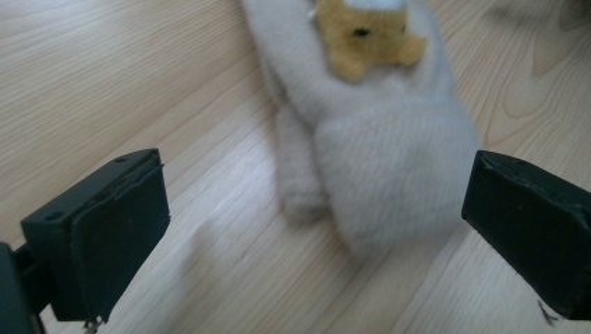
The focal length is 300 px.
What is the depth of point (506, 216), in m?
0.065
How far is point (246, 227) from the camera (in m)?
0.136
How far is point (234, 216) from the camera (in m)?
0.137
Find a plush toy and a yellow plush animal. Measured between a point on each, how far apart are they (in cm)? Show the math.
Plush toy: at (378, 144), depth ≈ 11.2 cm
Yellow plush animal: at (368, 38), depth ≈ 11.2 cm
Offset across the image ≈ 4.0 cm
Depth offset = 11.2 - 11.2 = 0.0 cm
Total distance = √(offset across the image² + depth offset²) = √(4.0² + 0.0²) = 4.0 cm
